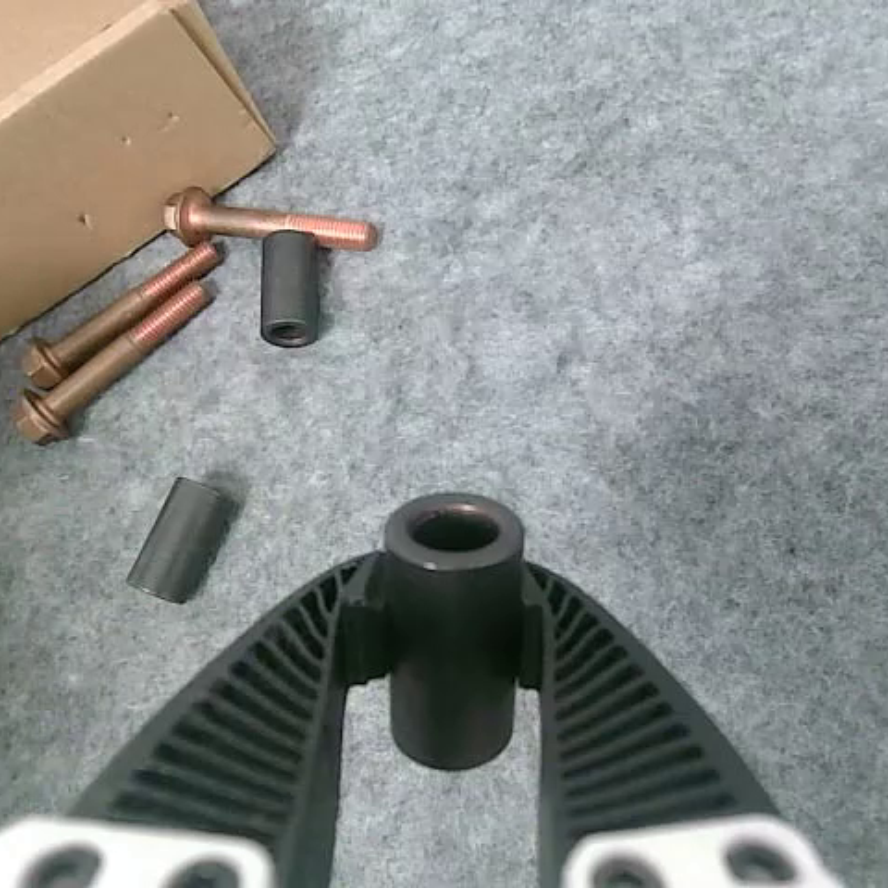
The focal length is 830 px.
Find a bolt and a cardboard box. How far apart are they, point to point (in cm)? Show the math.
Bolt: pixel (49, 361), depth ≈ 27.7 cm
Cardboard box: pixel (49, 119), depth ≈ 24.4 cm
Gap in the image plane ≈ 7.0 cm
Depth gap = 27.7 - 24.4 = 3.3 cm
Distance = √(gap in the image plane² + depth gap²) = √(7.0² + 3.3²) = 7.7 cm
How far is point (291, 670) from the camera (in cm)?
10.1
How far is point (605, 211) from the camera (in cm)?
25.5
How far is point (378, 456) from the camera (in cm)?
25.0
